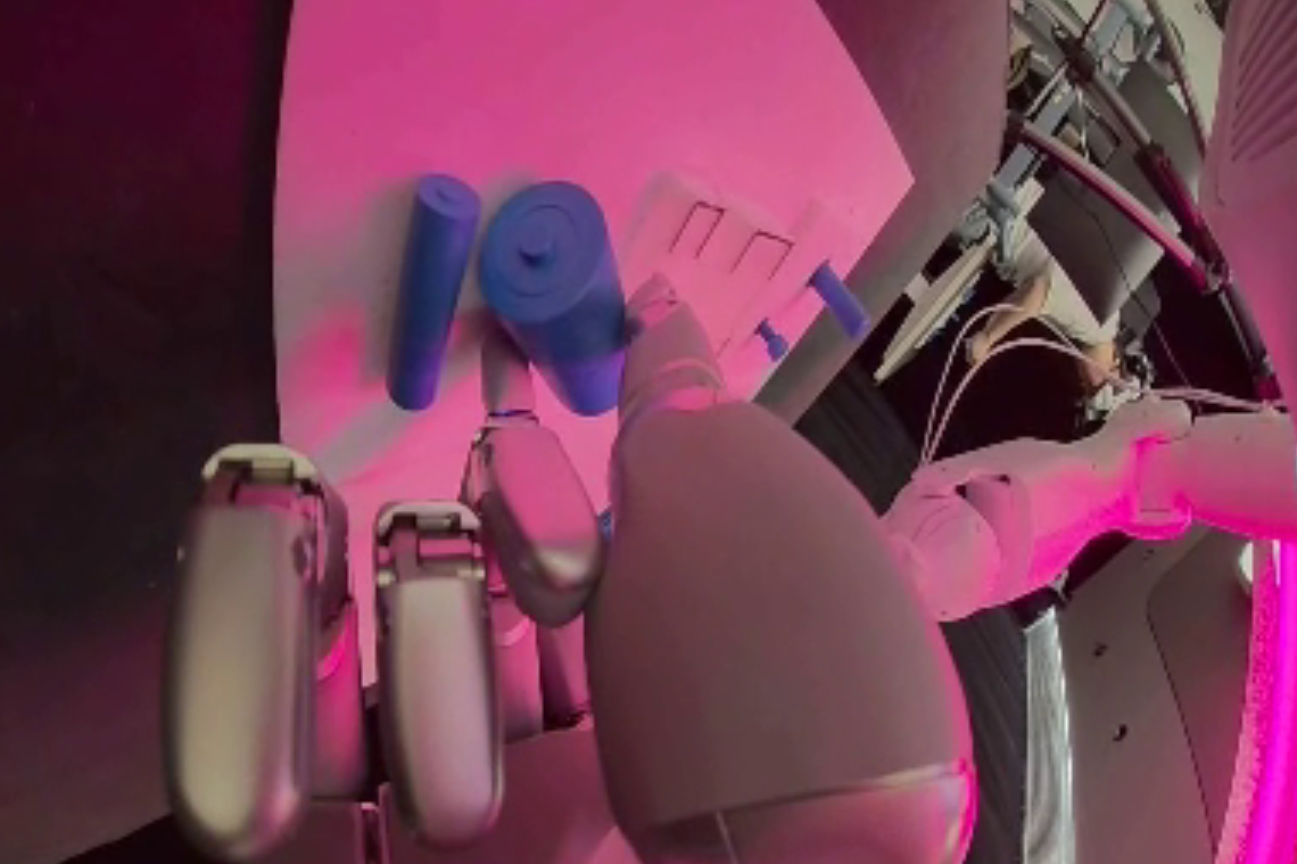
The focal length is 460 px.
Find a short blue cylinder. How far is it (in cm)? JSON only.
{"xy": [445, 216], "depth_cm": 8.4}
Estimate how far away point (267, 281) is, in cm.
8.1
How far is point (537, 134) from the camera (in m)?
0.098
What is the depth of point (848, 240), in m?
0.277
